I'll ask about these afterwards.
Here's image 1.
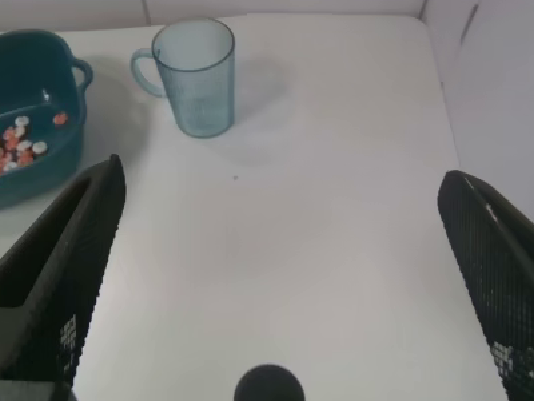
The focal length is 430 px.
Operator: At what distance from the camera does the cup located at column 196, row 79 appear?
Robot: ~420 mm
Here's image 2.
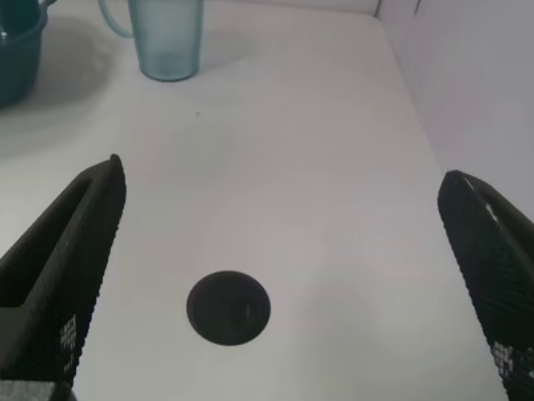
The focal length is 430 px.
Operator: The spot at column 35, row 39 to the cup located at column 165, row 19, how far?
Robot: ~124 mm
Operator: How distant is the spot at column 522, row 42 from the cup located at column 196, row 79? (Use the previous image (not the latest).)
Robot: ~293 mm
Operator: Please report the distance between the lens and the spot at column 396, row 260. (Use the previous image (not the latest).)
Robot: ~427 mm
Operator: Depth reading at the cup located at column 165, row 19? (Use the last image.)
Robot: ~431 mm
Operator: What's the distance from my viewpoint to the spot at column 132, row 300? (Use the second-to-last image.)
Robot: ~402 mm
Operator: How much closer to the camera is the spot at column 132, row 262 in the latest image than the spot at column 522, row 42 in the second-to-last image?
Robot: 66 mm
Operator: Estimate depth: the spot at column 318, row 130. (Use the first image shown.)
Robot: ~513 mm
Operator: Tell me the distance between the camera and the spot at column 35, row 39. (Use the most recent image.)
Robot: ~389 mm
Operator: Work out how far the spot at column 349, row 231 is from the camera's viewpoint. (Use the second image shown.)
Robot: ~364 mm
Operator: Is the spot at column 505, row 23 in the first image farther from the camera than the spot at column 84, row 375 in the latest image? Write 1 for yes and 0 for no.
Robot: 1
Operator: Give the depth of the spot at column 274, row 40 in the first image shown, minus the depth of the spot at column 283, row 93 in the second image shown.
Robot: 99 mm
